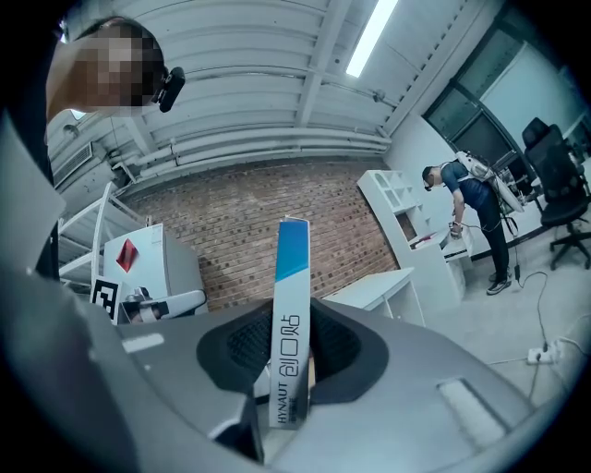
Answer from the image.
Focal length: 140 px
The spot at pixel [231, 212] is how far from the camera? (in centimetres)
It's 138.5 centimetres away.
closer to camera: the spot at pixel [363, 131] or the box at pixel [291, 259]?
Should be the box at pixel [291, 259].
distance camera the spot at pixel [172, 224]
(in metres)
Its depth is about 1.180 metres.
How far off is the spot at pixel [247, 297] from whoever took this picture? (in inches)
About 44.1 inches.
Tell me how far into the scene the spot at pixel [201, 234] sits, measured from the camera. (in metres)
Its depth is about 1.228 metres.
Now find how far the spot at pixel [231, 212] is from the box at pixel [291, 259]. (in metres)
About 1.472 metres, straight-line.
